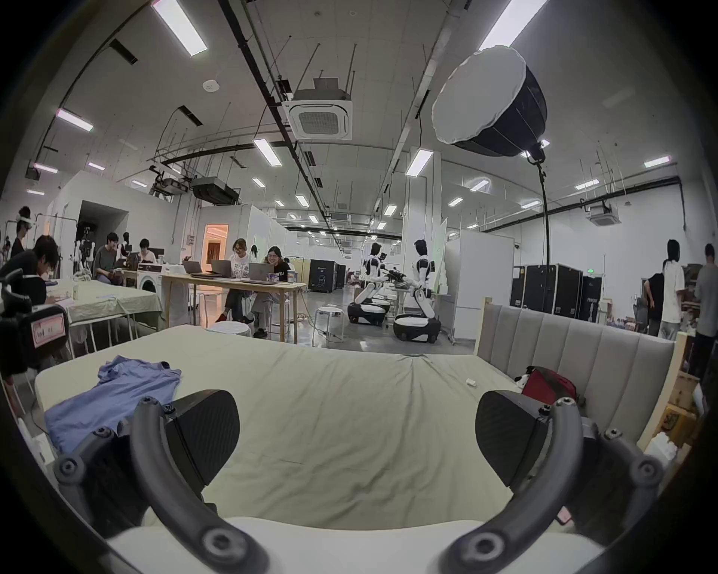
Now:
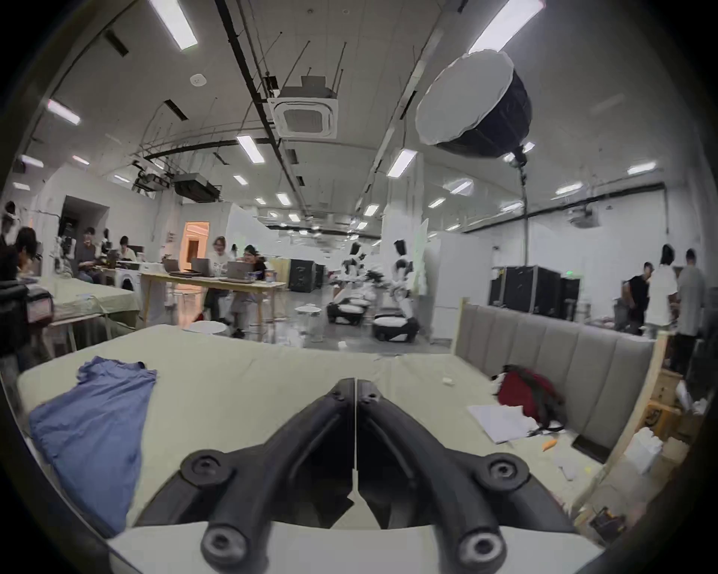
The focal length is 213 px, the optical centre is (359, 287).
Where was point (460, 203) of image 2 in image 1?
[479, 202]
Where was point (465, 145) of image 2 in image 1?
[482, 143]
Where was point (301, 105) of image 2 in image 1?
[316, 108]
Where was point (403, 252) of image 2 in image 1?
[423, 252]
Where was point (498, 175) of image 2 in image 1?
[516, 173]
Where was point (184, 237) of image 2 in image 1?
[204, 240]
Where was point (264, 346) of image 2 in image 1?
[288, 347]
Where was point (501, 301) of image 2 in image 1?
[522, 300]
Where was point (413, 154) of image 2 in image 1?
[430, 153]
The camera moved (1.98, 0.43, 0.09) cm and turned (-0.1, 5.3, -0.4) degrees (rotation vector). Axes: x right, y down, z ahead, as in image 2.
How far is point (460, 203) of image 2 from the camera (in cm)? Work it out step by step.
Match in image 1: (479, 202)
Lens distortion: too large to triangulate
Estimated depth: about 714.1 cm
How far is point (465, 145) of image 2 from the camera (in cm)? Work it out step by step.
Match in image 1: (482, 143)
Lens distortion: too large to triangulate
Estimated depth: about 91.9 cm
